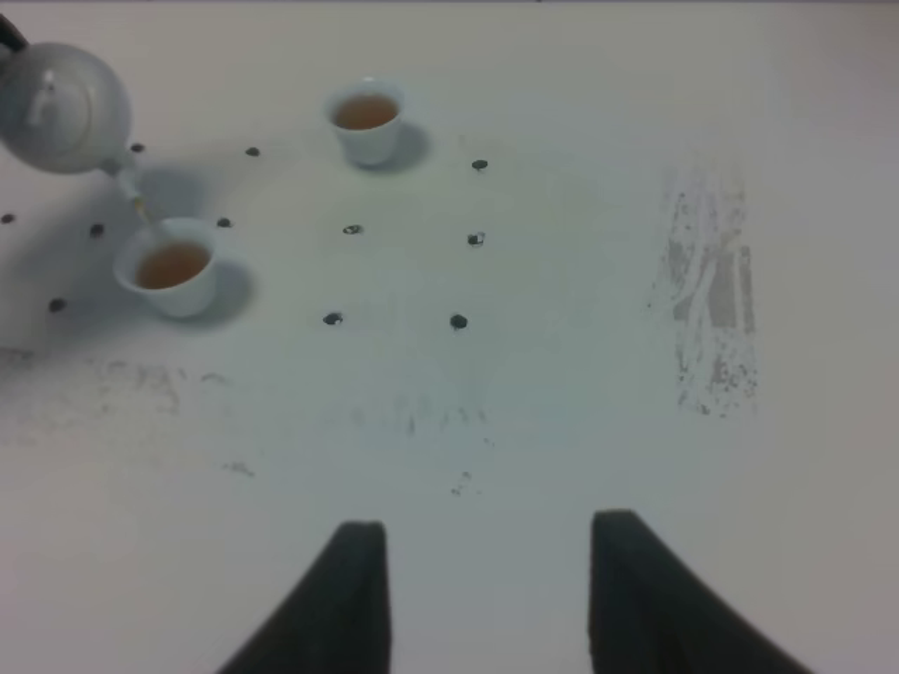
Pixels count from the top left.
Question: how to center the jaws on the teapot at 56,122? left or right, up or down, how much
A rough figure will do.
Answer: Move the gripper 204 millimetres to the left and 11 millimetres up.

Question: Range to the teapot at 56,122? A rough figure will do.
Answer: 438 millimetres.

